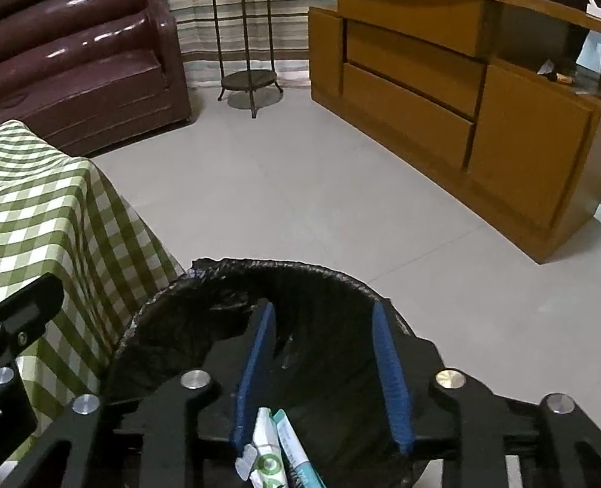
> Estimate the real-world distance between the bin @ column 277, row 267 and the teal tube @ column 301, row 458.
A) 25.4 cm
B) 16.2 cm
B
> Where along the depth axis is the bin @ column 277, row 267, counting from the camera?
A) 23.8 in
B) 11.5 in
B
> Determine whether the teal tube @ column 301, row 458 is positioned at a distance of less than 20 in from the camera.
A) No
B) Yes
B
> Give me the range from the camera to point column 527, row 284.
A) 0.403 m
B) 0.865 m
B
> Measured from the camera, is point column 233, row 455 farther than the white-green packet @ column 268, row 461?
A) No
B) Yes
A
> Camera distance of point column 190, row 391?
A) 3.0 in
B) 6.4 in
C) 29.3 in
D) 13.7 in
A
